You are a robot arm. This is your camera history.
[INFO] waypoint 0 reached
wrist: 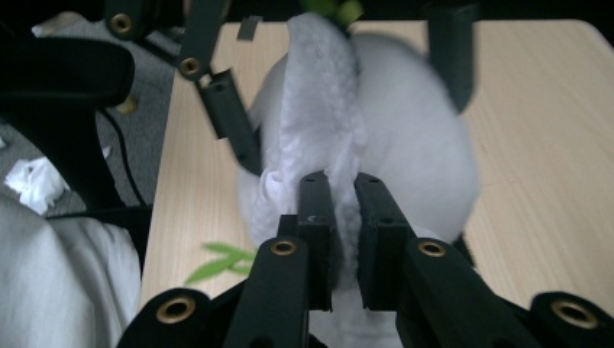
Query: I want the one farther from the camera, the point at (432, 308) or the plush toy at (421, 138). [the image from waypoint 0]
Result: the plush toy at (421, 138)
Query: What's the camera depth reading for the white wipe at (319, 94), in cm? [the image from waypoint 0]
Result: 9.5 cm
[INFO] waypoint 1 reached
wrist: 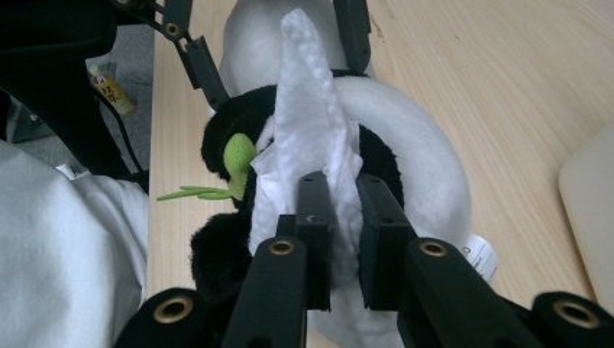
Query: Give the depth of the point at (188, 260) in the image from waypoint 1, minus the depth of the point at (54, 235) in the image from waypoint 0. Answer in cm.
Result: -7.4 cm
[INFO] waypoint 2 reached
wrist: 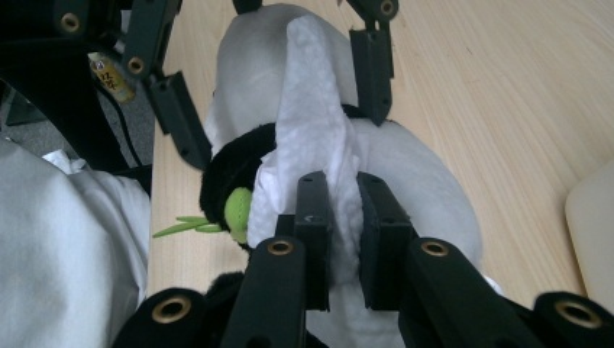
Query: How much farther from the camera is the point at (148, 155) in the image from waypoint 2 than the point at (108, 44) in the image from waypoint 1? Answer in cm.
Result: 72.9 cm
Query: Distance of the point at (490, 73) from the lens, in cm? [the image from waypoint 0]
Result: 40.8 cm
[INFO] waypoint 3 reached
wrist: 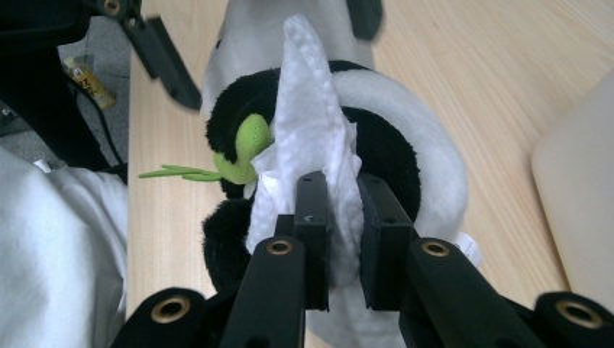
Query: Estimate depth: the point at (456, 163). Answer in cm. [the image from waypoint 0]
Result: 10.4 cm
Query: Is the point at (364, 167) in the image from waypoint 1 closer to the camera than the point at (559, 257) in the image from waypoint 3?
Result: yes
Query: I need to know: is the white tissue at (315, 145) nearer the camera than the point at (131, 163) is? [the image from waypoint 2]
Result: yes
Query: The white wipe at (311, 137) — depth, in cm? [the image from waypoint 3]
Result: 9.4 cm
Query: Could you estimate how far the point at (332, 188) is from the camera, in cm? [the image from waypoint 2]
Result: 9.2 cm
